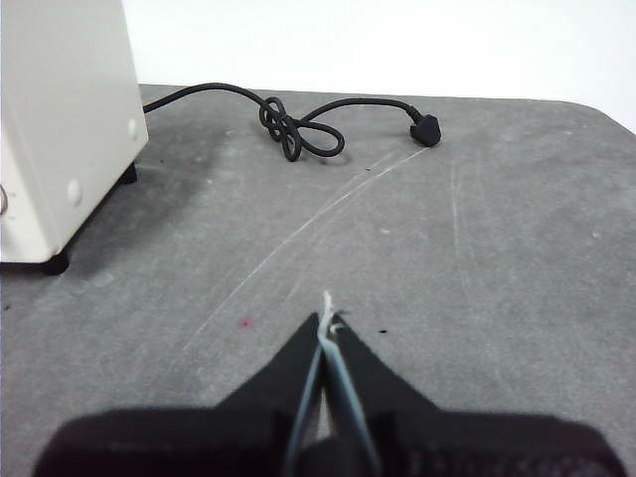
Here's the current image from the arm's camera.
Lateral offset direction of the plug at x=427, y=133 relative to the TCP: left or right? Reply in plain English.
In this image, the plug at x=427, y=133 sits on the gripper's right.

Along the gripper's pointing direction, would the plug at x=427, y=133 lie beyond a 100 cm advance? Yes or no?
no

